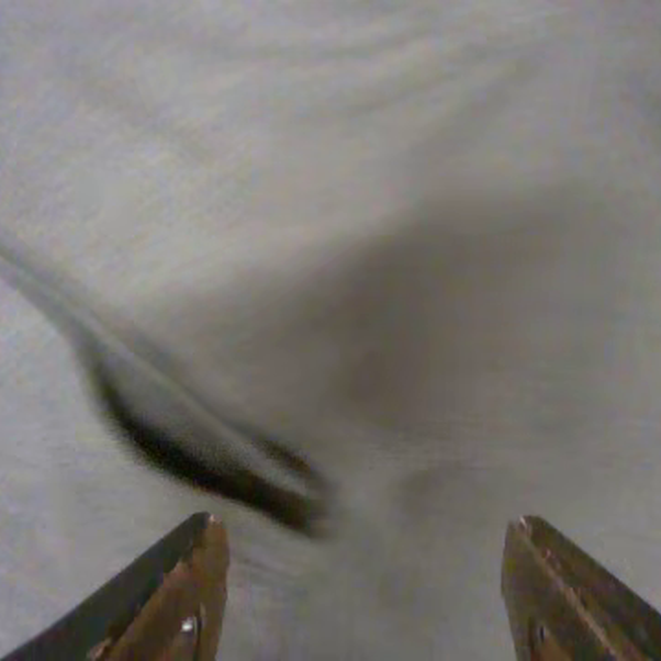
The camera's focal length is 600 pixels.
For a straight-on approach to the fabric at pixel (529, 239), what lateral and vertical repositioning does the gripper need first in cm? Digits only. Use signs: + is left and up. (-4.1, 3.0)
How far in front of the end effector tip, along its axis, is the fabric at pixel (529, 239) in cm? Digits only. 7.1
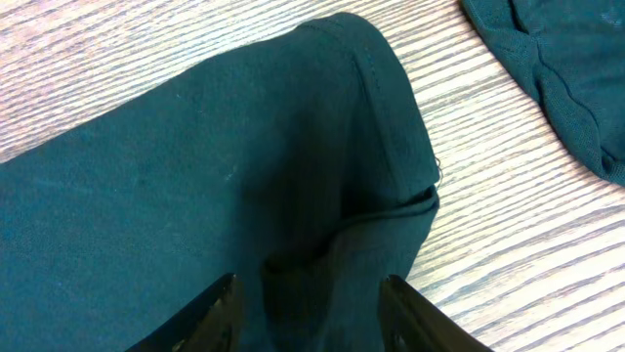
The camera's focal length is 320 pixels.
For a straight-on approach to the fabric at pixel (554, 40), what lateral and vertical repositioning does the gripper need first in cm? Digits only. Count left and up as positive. (-11.7, 6.7)
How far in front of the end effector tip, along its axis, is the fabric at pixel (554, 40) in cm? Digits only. 9.3
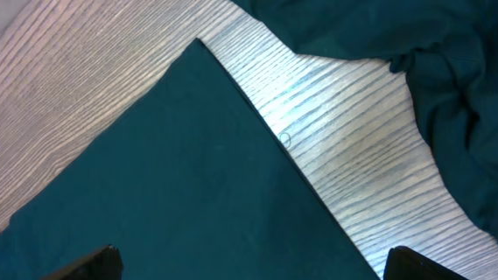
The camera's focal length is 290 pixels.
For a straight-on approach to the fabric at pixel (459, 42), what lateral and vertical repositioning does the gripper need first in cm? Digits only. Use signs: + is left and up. (-15.9, 6.1)
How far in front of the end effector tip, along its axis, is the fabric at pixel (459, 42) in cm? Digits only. 16.5
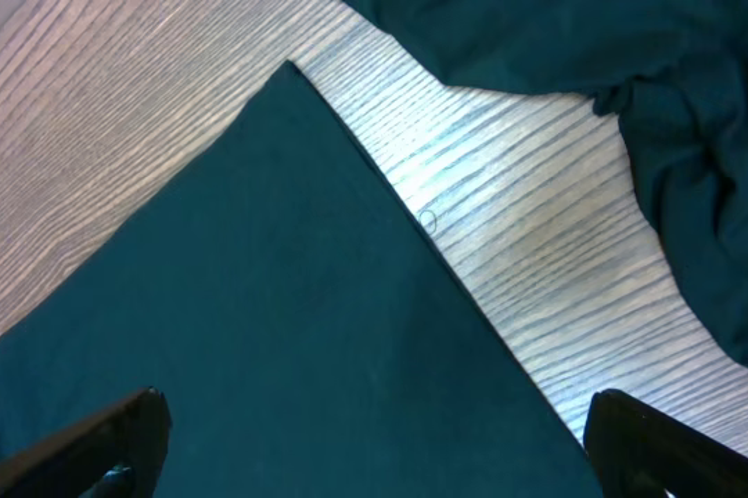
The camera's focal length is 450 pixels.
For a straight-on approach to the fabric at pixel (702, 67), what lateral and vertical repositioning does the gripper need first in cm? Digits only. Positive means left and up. (-15.9, 6.1)
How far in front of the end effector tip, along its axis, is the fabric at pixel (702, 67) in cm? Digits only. 16.5
